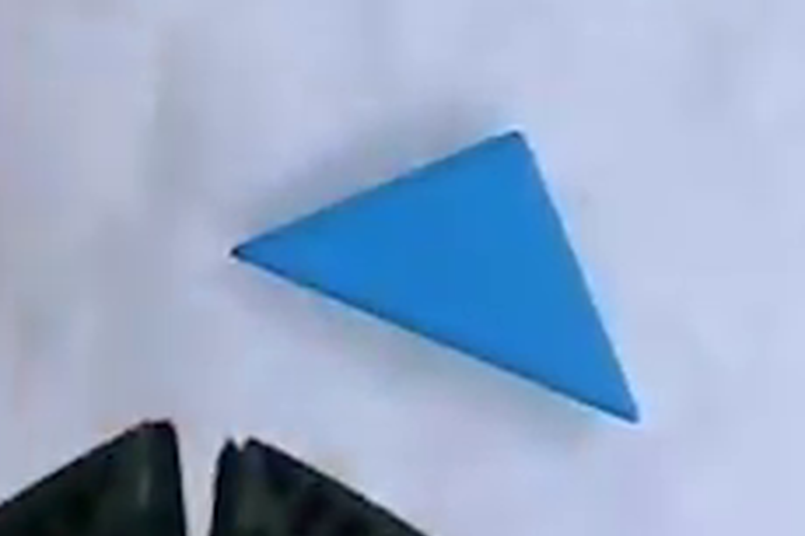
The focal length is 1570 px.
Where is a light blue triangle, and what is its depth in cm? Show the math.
Location: (467, 268)
Endpoints: (433, 342), (521, 131)
Span in pixels = √((521 − 433)² + (342 − 131)²) = 229 px
Real span ≈ 2.5 cm
Distance = focal length × real span ÷ span in pixels = 1570 × 2.5 ÷ 229 = 17.1 cm
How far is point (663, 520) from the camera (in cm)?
17.9
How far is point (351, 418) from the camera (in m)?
0.180
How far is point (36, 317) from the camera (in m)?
0.180
